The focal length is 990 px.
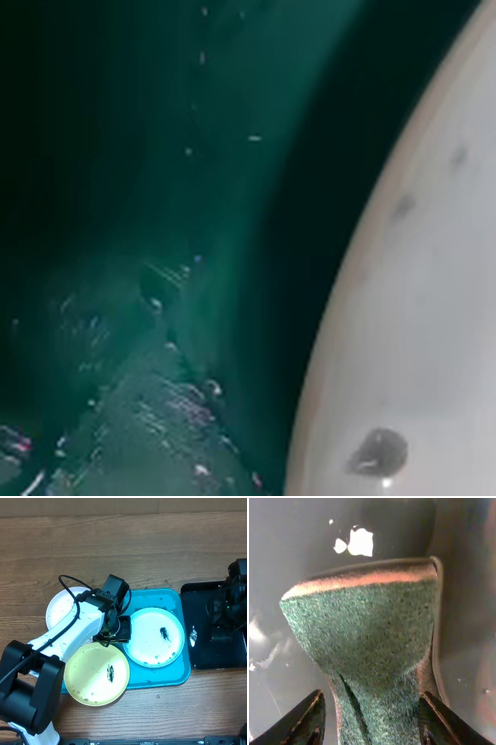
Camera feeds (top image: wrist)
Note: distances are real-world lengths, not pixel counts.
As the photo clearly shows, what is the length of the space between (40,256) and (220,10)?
0.031m

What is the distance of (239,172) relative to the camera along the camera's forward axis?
0.338ft

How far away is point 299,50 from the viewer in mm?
100

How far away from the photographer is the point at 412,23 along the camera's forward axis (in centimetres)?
10.1

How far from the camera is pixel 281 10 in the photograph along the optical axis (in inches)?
3.87

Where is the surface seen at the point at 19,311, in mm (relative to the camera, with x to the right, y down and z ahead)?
(-24, 7, 104)

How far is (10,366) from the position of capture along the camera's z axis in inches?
4.15

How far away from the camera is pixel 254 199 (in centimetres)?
10.4

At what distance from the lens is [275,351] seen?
0.111 metres

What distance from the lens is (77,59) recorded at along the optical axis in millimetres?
96

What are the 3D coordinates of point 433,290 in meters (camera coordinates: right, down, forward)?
(0.020, 0.005, 0.108)

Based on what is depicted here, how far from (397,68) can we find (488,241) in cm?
2.1

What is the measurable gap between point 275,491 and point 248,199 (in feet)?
0.121

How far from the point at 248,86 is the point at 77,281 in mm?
27

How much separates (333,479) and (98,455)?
0.027 metres

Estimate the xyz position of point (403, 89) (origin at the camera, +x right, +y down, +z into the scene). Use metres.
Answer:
(0.016, -0.016, 0.103)

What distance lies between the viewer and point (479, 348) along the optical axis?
11.2 cm
